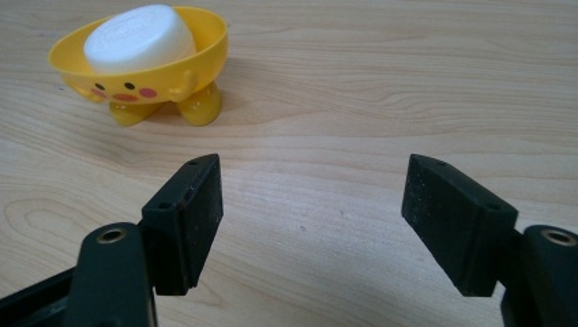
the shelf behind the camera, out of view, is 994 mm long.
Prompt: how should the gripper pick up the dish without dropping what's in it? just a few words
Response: grip gently and keep it level

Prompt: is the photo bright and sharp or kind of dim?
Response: it's a bit dim and slightly soft, but everything is still easy to make out.

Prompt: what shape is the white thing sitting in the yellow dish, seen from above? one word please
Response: oval

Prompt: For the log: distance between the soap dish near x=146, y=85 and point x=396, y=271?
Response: 17.0 cm

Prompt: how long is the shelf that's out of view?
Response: the shelf is 994 mm long.

